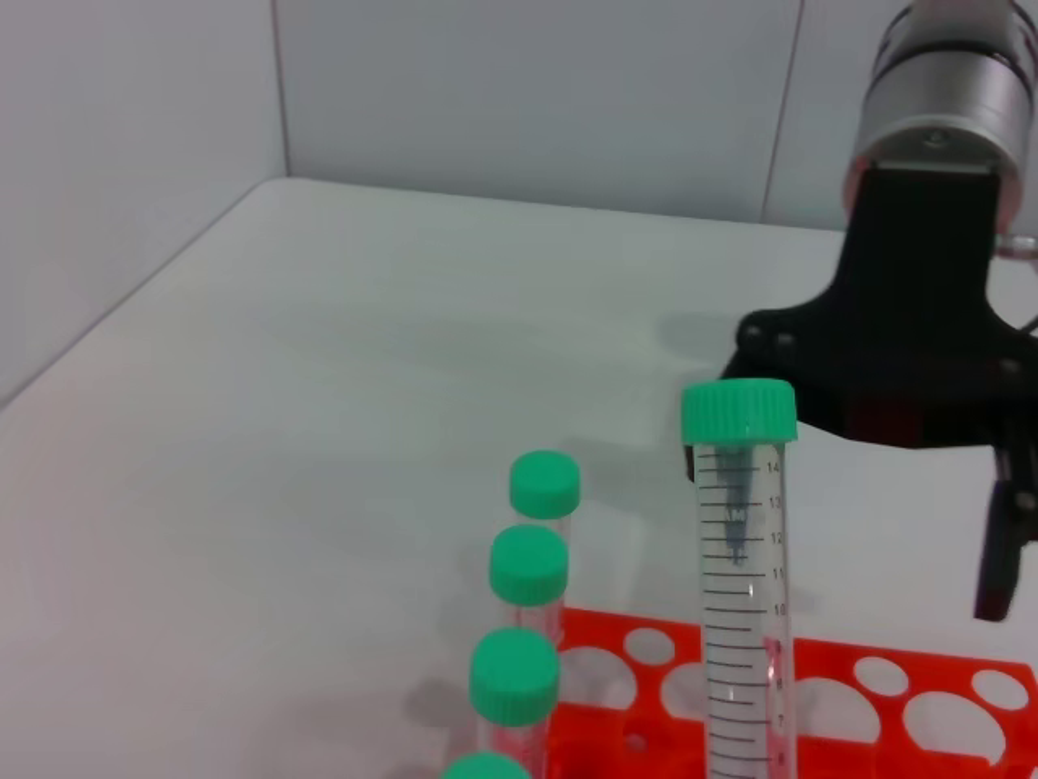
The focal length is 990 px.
- Is the green cap at pixel (513,680) more than 30 millimetres wide, edge to edge? (yes/no)
- No
